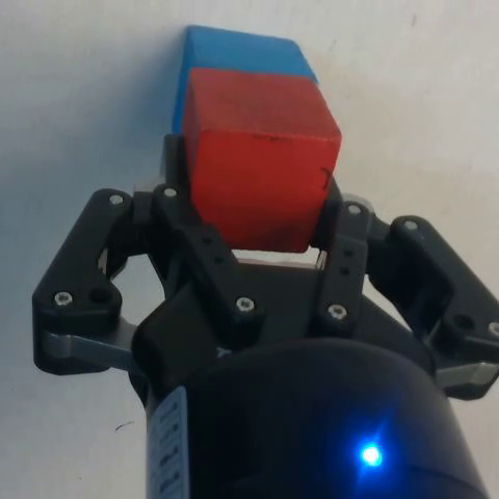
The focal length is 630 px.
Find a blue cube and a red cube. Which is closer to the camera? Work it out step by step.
Blue cube: at (211, 47), depth ≈ 26.6 cm
Red cube: at (262, 132), depth ≈ 17.9 cm
Depths: 17.9 < 26.6
Closer: red cube
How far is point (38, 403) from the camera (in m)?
0.436
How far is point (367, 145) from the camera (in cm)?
32.5
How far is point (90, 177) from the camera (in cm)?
33.2
